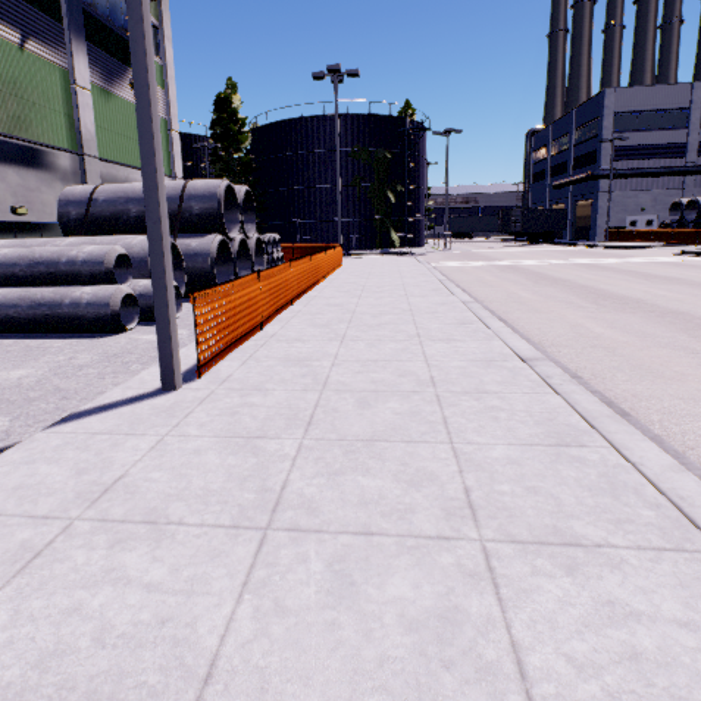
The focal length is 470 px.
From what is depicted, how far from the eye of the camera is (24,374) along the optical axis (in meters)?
6.65

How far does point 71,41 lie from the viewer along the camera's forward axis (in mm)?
15739

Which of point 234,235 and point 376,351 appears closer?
point 376,351

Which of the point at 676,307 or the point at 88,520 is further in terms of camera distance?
the point at 676,307

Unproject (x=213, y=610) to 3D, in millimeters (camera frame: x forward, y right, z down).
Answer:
(2316, -657, 1222)

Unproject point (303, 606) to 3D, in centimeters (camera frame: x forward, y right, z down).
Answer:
(235, -23, 120)

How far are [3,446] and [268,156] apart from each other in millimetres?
44057

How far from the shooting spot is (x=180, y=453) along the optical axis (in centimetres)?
388

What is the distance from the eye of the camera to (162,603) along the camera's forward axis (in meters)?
2.36

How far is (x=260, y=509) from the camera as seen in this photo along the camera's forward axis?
3116 millimetres

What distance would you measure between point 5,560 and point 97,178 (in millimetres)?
18853

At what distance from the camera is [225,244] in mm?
14963

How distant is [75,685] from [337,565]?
4.09ft

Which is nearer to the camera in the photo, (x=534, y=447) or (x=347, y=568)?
(x=347, y=568)

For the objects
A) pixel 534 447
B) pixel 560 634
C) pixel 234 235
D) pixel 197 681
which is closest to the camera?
pixel 197 681

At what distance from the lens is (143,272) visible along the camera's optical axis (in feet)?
37.0

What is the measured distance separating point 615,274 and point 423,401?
1771 centimetres

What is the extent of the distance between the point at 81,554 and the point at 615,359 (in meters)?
7.27

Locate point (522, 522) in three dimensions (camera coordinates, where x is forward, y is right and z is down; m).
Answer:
(2.99, 1.02, 1.01)

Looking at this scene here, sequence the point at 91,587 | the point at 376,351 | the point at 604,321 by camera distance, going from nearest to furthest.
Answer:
the point at 91,587 → the point at 376,351 → the point at 604,321

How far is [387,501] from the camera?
3197 millimetres

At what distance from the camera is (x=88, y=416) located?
15.3 ft

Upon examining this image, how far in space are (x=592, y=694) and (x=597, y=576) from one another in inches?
27.5
